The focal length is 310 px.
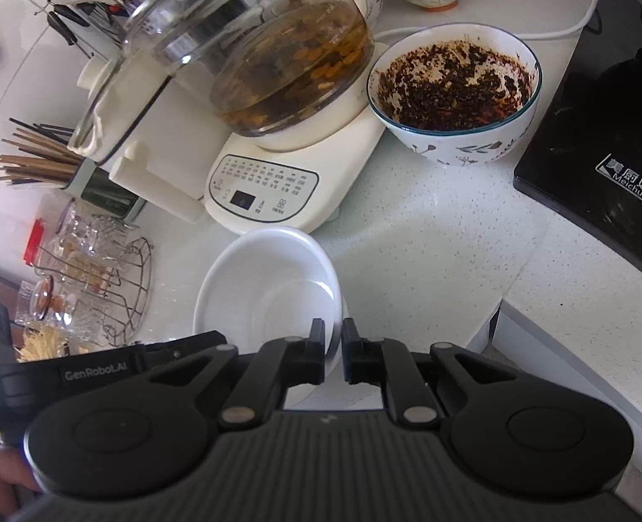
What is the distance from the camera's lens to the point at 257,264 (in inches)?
6.92

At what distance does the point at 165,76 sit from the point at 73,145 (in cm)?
14.1

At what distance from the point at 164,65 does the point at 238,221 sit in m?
0.142

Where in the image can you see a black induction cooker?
[596,151]

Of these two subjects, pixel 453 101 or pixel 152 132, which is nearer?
pixel 453 101

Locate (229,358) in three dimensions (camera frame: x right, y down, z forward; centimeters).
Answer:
(-2.6, 2.8, 8.2)

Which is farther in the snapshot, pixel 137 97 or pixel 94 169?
pixel 94 169

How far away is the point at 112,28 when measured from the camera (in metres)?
0.280

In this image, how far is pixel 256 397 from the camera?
6.3 centimetres

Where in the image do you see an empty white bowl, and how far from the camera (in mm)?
[266,280], 182 mm

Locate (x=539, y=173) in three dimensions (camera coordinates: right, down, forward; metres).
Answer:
(0.144, -0.056, 0.161)

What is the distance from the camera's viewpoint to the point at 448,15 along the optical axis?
26.5cm

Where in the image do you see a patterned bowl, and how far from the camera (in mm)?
(455, 92), 206 mm

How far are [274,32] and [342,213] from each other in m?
0.146

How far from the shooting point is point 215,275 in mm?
177

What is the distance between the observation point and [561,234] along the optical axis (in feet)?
0.506

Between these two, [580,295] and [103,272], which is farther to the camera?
[103,272]

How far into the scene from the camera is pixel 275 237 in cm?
15.8

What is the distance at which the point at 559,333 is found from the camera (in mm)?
139

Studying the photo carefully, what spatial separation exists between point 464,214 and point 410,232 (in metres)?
0.041
